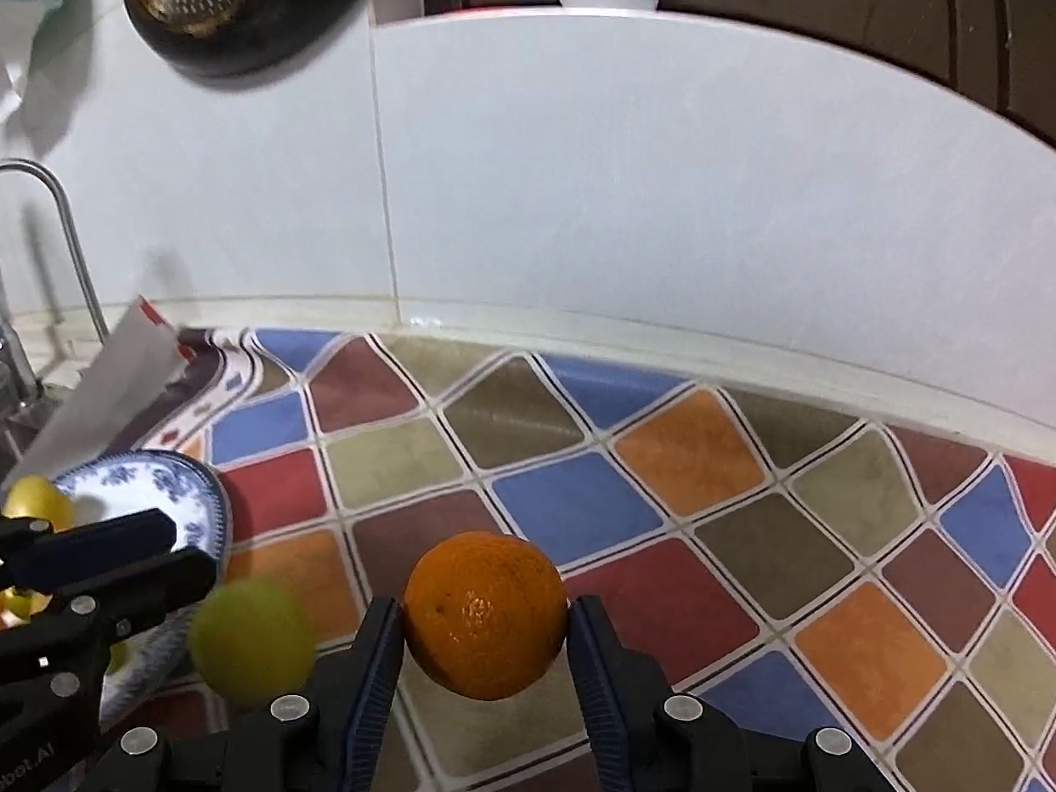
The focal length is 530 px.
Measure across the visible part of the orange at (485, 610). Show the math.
True size ≈ 3.8 cm
Edge pixels: (485, 533), (485, 699)
Size in the image = 699 - 533 = 166 px
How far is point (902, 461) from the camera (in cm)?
23.7
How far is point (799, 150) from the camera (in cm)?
19.9
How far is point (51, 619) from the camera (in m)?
0.089
